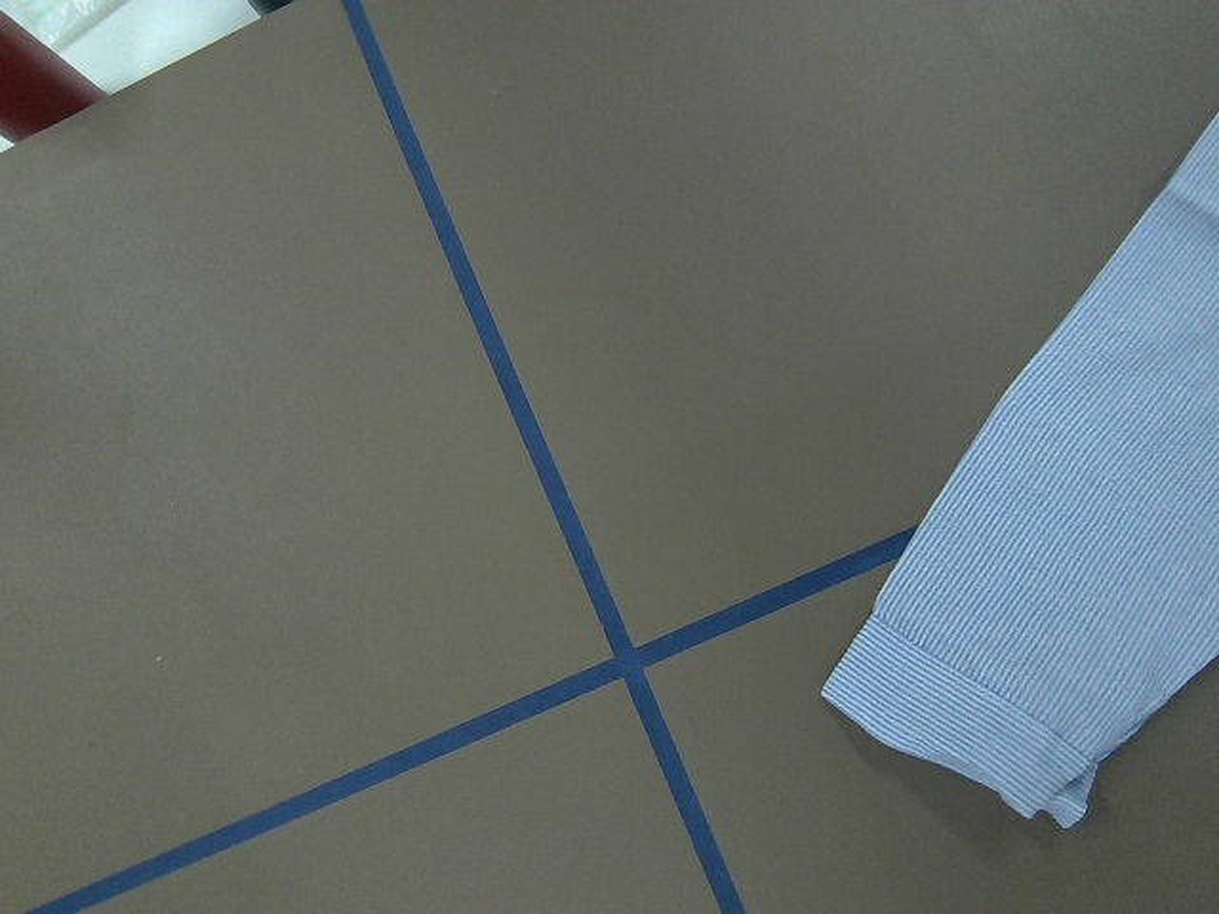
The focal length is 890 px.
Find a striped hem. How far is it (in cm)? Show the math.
Location: (924, 709)
Edge pixels: (943, 767), (991, 691)
Size in pixels = sqrt((991 - 943)^2 + (767 - 691)^2) = 90 px
Actual size: about 3.8 cm
Distance from the camera = focal length * actual size / size in pixels = 890 * 3.8 / 90 = 37.6 cm
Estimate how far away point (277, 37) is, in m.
0.489
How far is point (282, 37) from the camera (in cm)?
48.9
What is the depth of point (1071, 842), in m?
0.379
